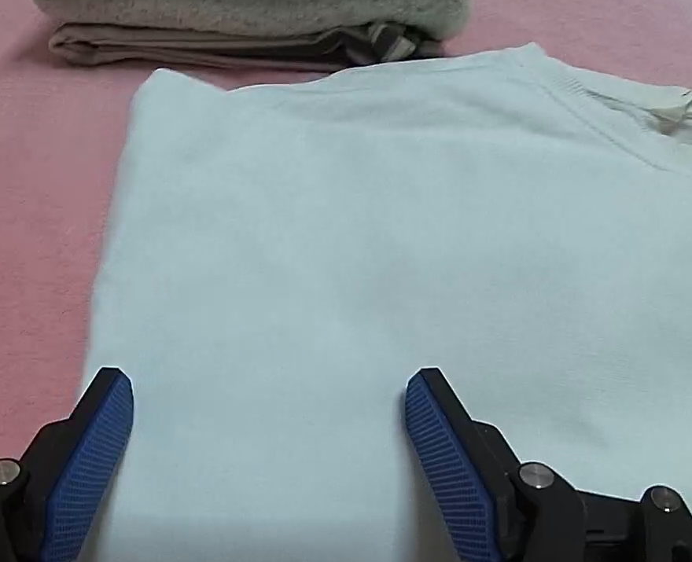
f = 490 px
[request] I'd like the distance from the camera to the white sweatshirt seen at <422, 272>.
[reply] about 0.140 m
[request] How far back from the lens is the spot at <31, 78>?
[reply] about 0.203 m
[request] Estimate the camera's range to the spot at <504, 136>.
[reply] about 0.174 m
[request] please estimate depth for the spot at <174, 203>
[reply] about 0.141 m
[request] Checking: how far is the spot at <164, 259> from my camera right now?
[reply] about 0.132 m
